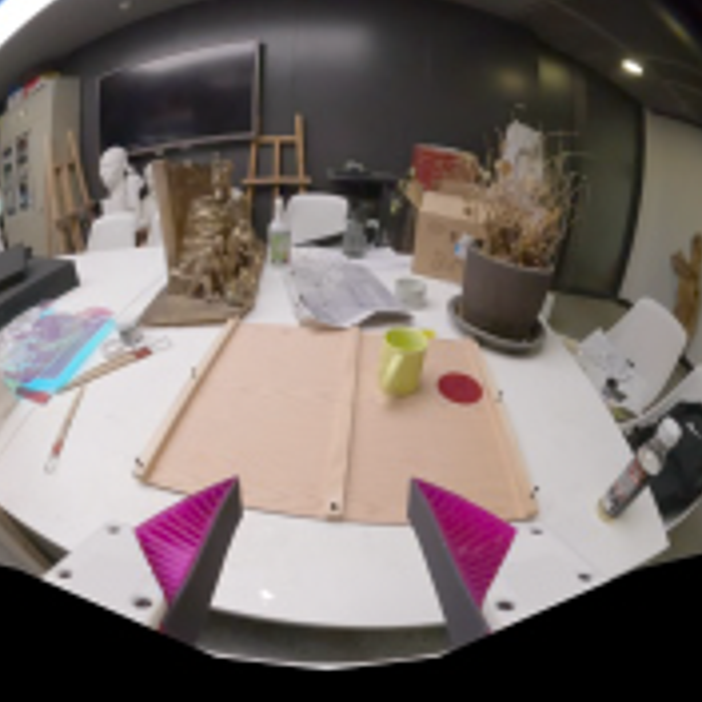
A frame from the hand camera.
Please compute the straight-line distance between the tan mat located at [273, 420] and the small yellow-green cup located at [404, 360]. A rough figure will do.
~0.23 meters
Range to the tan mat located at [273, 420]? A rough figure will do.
~0.54 meters
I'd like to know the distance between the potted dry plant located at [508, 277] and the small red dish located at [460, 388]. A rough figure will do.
~0.27 meters
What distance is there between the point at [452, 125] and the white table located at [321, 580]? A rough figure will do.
~2.98 meters
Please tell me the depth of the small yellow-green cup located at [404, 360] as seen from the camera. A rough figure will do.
~0.56 meters
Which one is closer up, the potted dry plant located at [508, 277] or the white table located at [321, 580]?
the white table
